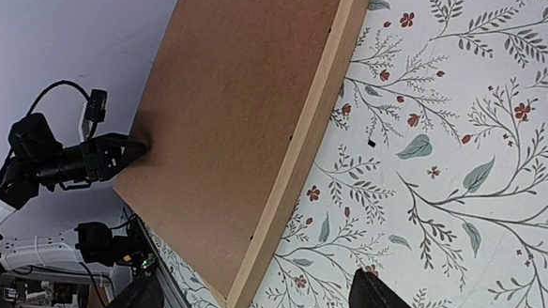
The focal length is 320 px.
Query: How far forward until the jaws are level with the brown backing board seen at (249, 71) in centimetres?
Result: 32.2
